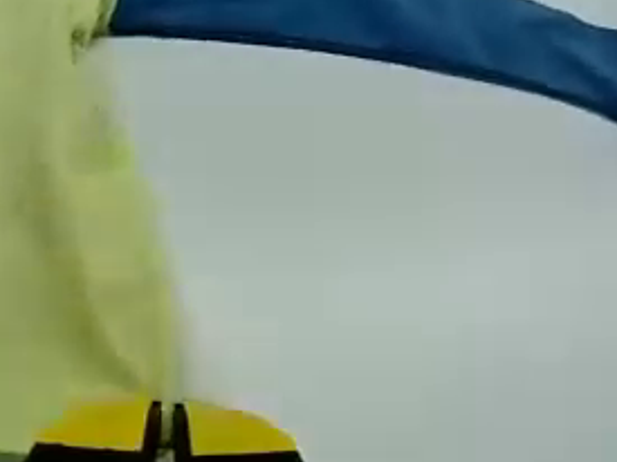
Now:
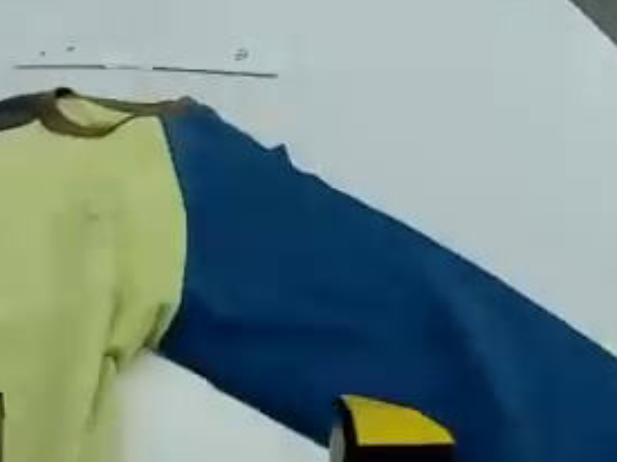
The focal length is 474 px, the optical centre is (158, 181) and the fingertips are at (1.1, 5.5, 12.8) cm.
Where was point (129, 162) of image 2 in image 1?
out of view
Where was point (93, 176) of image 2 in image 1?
out of view
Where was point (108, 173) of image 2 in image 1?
out of view
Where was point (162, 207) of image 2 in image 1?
out of view
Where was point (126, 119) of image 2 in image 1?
out of view
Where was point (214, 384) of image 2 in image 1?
[162, 36]
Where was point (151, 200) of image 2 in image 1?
out of view
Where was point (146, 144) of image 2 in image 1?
out of view
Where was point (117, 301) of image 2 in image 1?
[69, 10]
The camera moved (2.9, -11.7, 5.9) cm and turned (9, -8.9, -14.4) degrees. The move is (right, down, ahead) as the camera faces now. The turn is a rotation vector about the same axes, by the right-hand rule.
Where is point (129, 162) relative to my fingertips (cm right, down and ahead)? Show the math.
Match in image 1: out of view, so can't triangulate
Depth by eye: about 30.7 cm
Right of the camera = (x - centre x) * depth / focal length = (129 - 158) * 30.7 / 474 = -1.9 cm
Down from the camera = (y - centre y) * depth / focal length = (162 - 181) * 30.7 / 474 = -1.2 cm
Offset = (right, down, depth) - fingertips = (-1.9, -1.2, 30.7) - (1.1, 5.5, 12.8) = (-3.0, -6.7, 17.9) cm
Is that point where the fingertips would close? no
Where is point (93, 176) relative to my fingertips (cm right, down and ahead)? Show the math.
Match in image 1: out of view, so can't triangulate
Depth by eye: about 30.5 cm
Right of the camera = (x - centre x) * depth / focal length = (93 - 158) * 30.5 / 474 = -4.2 cm
Down from the camera = (y - centre y) * depth / focal length = (176 - 181) * 30.5 / 474 = -0.3 cm
Offset = (right, down, depth) - fingertips = (-4.2, -0.3, 30.5) - (1.1, 5.5, 12.8) = (-5.3, -5.8, 17.7) cm
Is that point where the fingertips would close? no
